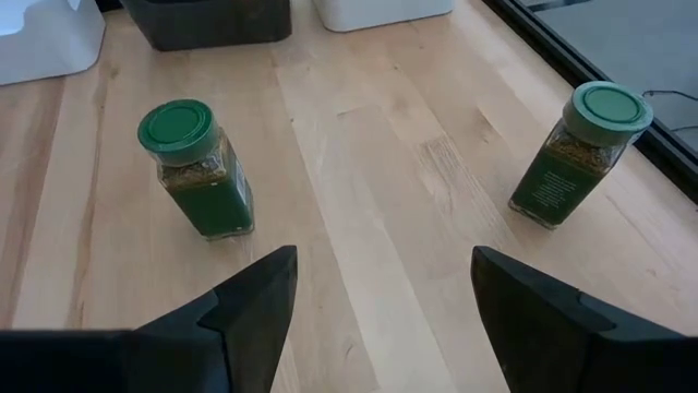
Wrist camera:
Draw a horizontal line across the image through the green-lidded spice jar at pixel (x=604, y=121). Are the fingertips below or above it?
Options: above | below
below
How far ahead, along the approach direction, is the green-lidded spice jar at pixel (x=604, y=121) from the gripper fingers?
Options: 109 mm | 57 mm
109 mm
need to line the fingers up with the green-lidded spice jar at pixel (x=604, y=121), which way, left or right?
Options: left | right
right
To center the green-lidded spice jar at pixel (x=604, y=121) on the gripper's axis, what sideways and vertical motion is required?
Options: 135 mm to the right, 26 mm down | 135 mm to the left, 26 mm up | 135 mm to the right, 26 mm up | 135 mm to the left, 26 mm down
135 mm to the right, 26 mm up
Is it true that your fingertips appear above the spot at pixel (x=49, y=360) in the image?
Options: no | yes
yes
